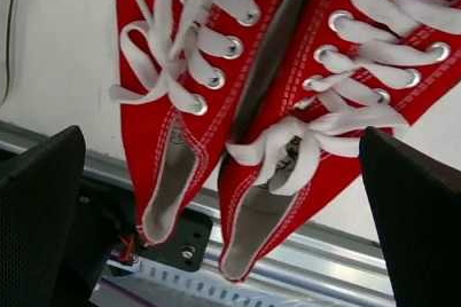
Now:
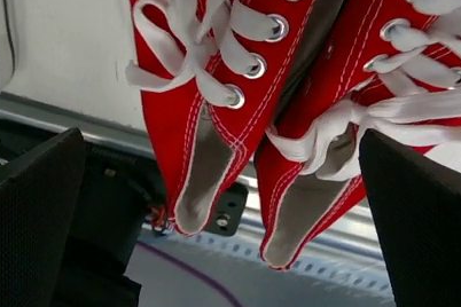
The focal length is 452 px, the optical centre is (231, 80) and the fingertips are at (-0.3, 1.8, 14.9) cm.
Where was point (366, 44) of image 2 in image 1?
[304, 65]
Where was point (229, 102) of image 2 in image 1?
[194, 109]
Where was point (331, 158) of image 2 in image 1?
[280, 173]
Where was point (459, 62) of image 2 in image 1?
[378, 84]
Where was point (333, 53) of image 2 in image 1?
[279, 74]
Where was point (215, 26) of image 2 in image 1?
[185, 48]
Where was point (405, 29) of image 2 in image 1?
[333, 53]
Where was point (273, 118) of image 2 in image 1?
[233, 137]
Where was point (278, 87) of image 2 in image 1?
[234, 99]
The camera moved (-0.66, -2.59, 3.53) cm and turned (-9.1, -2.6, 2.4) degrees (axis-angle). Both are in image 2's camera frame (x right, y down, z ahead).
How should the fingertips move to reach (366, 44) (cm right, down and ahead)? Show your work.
Same point in image 1: (304, 65)
Lens distortion: small
Corrected for the turn = (304, 65) rotated by (9.1, 2.6, -2.4) degrees = (325, -12)
Parallax in y = -12 - 44 = -56 px
Pixels from centre = -12 - 80 = -92 px
Depth = (focal length × move down - pixels from centre × move ahead) / parallax = (452 × (-2.59) - (-92) × 3.53) / (-56) = (-1170.68 - (-324.76)) / (-56) = -845.92 / (-56) = 15.1 cm
Right of the camera = (x - centre x) × depth / focal length = (366 - 231) × 15.1 / 452 = 4.5 cm
Down from the camera = (y - centre y) × depth / focal length = (44 - 80) × 15.1 / 452 = -1.2 cm
Offset = (right, down, depth) - fingertips = (4.5, -1.2, 15.1) - (-0.3, 1.8, 14.9) = (4.8, -3.0, 0.2) cm
If I closed now, would that point be between the fingertips? no
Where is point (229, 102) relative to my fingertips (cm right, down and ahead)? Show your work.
Same point in image 1: (194, 109)
Lens distortion: small
Corrected for the turn = (194, 109) rotated by (9.1, 2.6, -2.4) degrees = (214, 38)
Parallax in y = 38 - 102 = -64 px
Pixels from centre = 38 - 80 = -42 px
Depth = (focal length × move down - pixels from centre × move ahead) / parallax = (452 × (-2.59) - (-42) × 3.53) / (-64) = (-1170.68 - (-148.26)) / (-64) = -1022.42 / (-64) = 16.0 cm
Right of the camera = (x - centre x) × depth / focal length = (229 - 231) × 16.0 / 452 = -0.1 cm
Down from the camera = (y - centre y) × depth / focal length = (102 - 80) × 16.0 / 452 = 0.8 cm
Offset = (right, down, depth) - fingertips = (-0.1, 0.8, 16.0) - (-0.3, 1.8, 14.9) = (0.2, -1.0, 1.1) cm
If I closed now, would that point be between the fingertips? maybe
